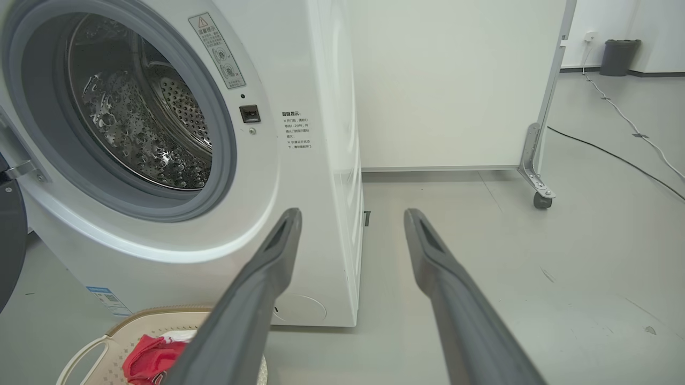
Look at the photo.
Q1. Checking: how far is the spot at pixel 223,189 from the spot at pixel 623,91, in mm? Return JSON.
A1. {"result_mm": 2749}

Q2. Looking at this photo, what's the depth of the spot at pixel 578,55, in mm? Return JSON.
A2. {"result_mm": 2451}

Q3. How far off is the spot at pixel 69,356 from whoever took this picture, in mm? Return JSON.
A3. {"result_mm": 545}

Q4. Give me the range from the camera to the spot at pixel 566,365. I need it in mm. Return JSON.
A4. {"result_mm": 448}

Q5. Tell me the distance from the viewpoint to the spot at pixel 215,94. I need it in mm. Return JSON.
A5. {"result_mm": 309}

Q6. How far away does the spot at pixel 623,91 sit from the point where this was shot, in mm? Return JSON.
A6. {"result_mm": 1811}

